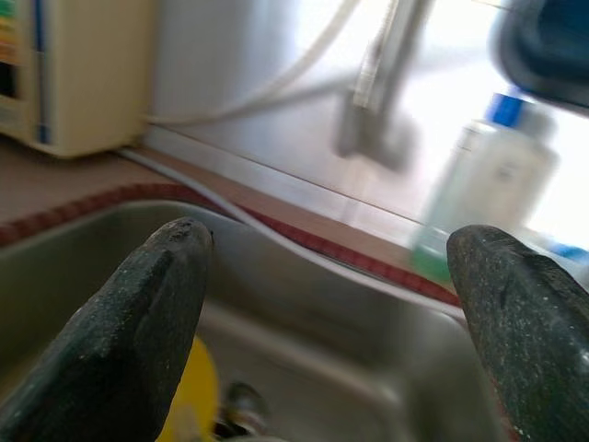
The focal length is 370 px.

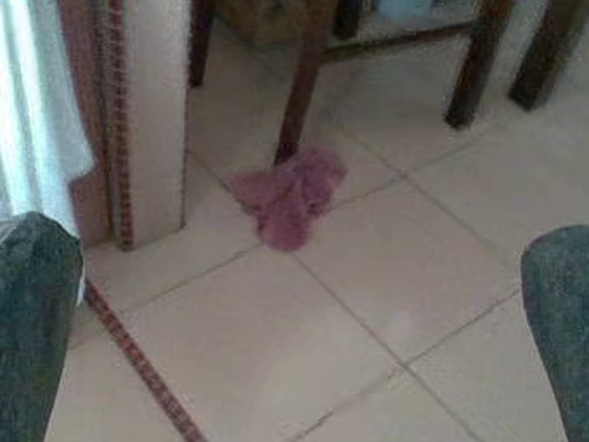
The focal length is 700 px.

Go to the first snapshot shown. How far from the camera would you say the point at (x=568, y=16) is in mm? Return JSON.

{"result_mm": 325}

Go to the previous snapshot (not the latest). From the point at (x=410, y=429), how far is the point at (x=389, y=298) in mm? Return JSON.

{"result_mm": 133}

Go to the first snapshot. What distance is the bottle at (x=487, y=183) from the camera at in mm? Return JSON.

{"result_mm": 363}

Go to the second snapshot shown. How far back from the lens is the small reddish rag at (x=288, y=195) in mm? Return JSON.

{"result_mm": 1168}

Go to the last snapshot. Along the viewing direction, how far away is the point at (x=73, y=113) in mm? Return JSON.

{"result_mm": 713}

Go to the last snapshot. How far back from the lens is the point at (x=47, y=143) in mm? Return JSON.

{"result_mm": 699}

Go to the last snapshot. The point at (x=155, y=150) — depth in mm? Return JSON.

{"result_mm": 946}

